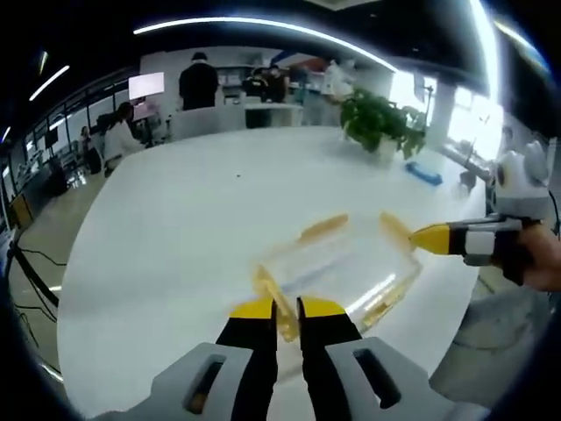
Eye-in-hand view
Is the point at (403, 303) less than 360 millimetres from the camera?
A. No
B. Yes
B
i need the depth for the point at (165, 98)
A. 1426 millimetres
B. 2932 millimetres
B
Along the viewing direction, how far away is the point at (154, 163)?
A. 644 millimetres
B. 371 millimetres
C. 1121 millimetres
A
